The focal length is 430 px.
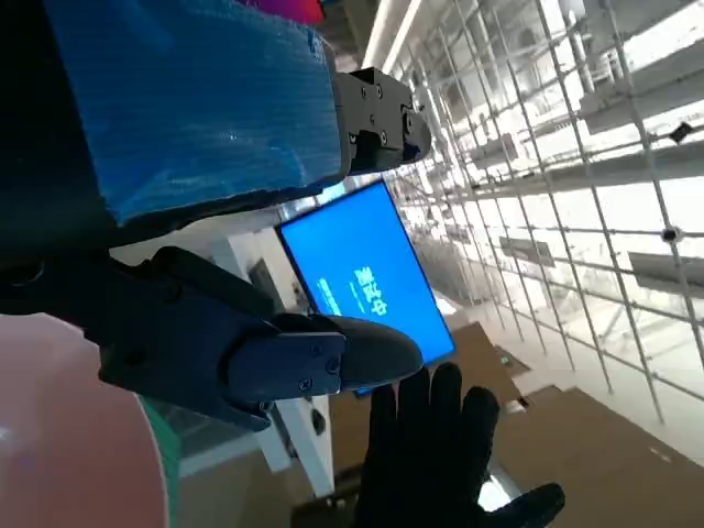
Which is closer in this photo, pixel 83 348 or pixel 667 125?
pixel 83 348

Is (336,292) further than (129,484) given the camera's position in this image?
Yes

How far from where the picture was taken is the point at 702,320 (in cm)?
286.2

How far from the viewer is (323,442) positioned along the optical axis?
1.194 m

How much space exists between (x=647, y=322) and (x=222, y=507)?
3385 millimetres

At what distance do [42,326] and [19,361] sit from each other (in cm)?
2.4

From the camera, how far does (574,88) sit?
3.290 meters

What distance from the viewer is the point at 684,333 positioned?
3.091 m

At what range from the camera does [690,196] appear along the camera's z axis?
2649 millimetres

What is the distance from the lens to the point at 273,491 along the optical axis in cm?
257.0

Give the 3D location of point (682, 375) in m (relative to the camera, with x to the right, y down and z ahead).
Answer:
(2.406, 0.789, 3.094)

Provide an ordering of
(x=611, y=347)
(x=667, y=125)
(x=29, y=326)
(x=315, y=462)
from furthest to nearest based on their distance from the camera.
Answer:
(x=611, y=347) > (x=667, y=125) > (x=315, y=462) > (x=29, y=326)

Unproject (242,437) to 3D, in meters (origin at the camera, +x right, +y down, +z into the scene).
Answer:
(-0.340, 0.538, 1.355)

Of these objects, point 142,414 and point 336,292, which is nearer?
point 142,414

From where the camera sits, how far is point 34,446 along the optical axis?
11.01 inches

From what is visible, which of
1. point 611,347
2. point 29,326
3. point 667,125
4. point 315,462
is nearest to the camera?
point 29,326

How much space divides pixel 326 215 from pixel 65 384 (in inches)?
39.01

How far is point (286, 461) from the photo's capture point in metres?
1.110

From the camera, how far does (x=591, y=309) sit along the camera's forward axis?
13.196ft

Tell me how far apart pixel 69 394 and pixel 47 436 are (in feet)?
0.098

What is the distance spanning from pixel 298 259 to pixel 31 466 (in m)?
0.973

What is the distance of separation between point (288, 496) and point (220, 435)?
1720 mm

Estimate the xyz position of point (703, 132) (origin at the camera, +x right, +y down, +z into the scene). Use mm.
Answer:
(1994, -759, 2415)
